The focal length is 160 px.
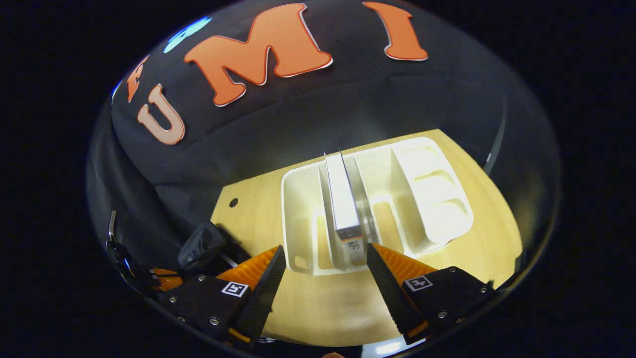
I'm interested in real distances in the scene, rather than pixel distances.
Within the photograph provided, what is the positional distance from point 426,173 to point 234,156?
641 mm

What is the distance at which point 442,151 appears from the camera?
42.6cm

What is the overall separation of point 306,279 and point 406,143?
413 mm

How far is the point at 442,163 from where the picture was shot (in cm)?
22.4

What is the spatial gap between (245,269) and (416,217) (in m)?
0.254

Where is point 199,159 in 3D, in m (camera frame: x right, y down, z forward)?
(-0.530, -0.118, 0.554)

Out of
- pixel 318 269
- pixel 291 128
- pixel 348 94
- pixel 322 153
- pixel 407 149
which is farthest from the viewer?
pixel 322 153

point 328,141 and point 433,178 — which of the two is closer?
point 433,178

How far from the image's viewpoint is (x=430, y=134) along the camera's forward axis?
495mm

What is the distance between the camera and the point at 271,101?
1.299 feet

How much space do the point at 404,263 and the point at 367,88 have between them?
1.567 feet

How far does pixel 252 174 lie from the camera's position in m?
0.683

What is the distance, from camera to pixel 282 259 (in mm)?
129

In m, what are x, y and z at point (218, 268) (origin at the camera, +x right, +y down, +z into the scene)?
(-0.311, 0.299, 0.354)

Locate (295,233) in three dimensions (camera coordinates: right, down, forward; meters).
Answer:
(-0.050, 0.120, 0.319)

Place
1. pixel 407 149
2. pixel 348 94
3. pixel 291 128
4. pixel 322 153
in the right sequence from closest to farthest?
1. pixel 407 149
2. pixel 348 94
3. pixel 291 128
4. pixel 322 153

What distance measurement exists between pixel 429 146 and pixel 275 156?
526mm

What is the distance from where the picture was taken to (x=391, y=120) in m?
0.472

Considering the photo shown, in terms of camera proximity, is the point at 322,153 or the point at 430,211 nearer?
the point at 430,211

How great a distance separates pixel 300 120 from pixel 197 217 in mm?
863

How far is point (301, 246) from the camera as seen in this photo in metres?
0.326

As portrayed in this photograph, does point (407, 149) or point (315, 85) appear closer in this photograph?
point (407, 149)

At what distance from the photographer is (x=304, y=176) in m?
0.345
